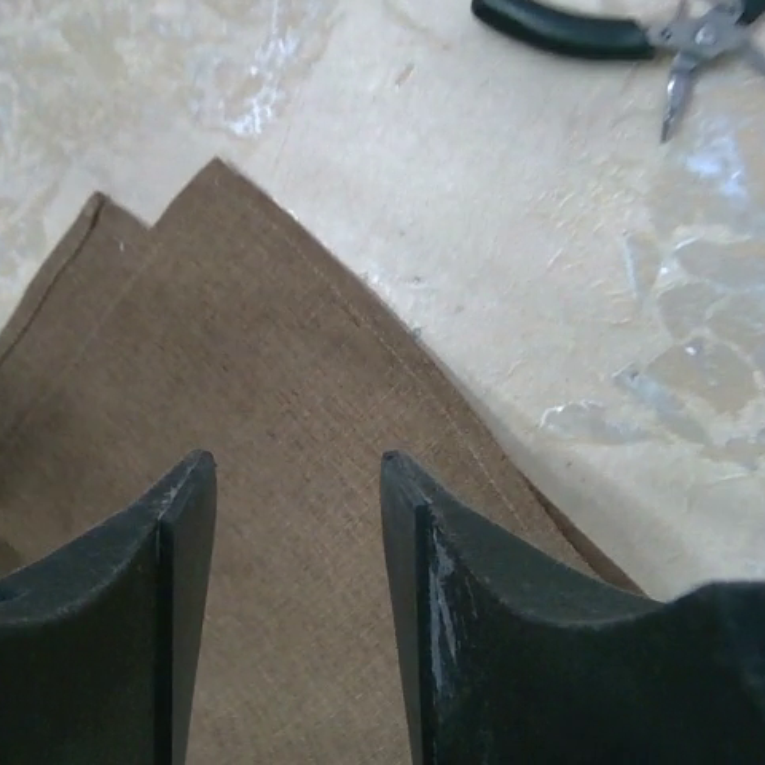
fingertips to the pliers at pixel [598, 39] along approach axis (cm): 13.5
the pliers at pixel [598, 39] offset from gripper (L/R) (cm; count right as positive): 9.2
